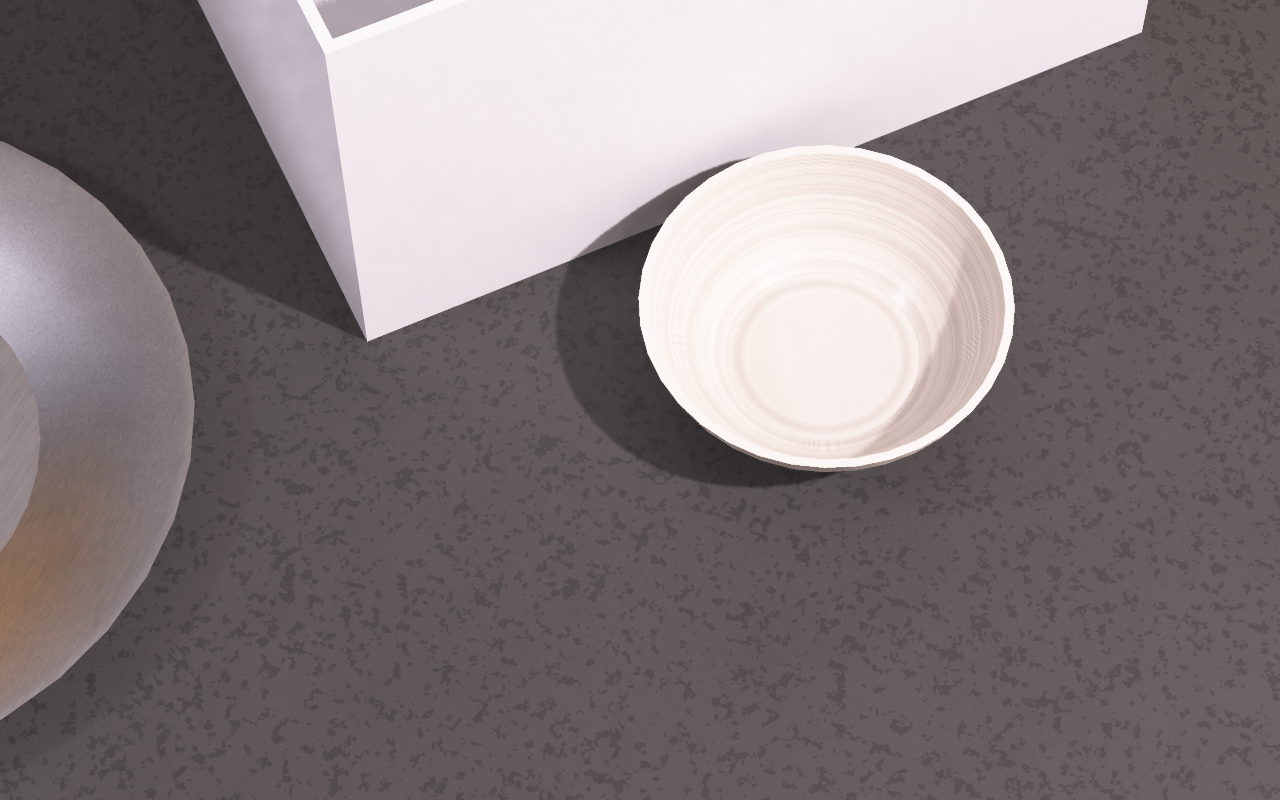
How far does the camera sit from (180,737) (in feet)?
3.758

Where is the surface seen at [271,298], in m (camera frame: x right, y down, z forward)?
(-0.126, -0.035, 1.226)

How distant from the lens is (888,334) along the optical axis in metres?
1.212

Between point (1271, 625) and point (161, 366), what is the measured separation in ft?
1.231

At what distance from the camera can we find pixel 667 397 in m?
1.205

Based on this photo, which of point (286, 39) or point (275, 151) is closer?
point (286, 39)

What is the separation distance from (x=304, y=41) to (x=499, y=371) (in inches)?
6.39

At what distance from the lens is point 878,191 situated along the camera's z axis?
1.212 m

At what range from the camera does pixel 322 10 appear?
1.281 meters

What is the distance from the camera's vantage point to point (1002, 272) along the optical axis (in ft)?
3.880

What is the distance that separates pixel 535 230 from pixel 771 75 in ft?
0.312

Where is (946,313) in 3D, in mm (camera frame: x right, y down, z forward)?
(103, -29, 1206)

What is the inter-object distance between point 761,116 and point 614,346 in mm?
92

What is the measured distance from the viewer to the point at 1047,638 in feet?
3.807

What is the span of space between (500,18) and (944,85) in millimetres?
213

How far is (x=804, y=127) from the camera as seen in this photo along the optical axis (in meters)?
1.228

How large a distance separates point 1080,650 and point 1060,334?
0.389 feet

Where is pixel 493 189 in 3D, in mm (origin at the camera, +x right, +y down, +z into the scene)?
(-48, -69, 1173)

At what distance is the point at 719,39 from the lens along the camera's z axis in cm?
115.8
